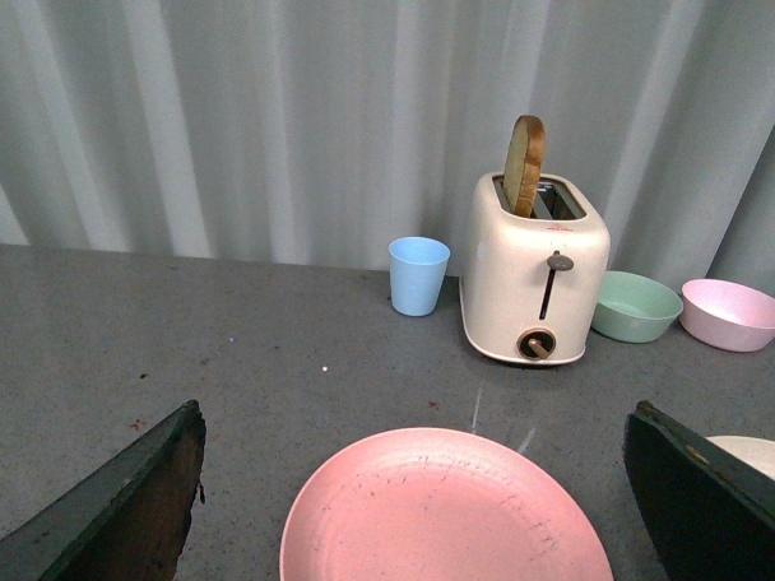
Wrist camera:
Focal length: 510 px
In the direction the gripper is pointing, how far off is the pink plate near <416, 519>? 191 millimeters in the pointing direction.
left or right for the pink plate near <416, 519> Right.
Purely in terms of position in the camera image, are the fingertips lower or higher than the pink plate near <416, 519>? The fingertips are higher in the camera image.
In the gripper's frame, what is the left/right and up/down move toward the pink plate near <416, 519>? You'd move 31 millimeters to the right and 275 millimeters down.
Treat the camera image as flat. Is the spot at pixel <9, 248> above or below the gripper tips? The spot at pixel <9, 248> appears above the gripper tips in the camera image.
